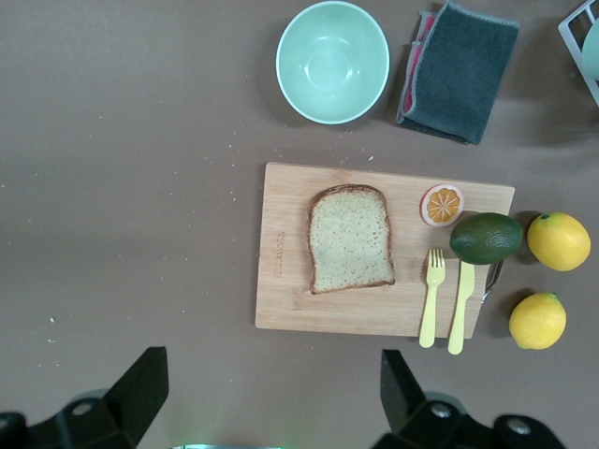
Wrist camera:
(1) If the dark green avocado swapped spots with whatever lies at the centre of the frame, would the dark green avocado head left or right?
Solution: left
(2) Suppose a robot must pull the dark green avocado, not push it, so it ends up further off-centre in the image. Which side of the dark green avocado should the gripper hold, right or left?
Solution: right
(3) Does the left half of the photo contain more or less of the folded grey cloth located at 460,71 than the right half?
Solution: less
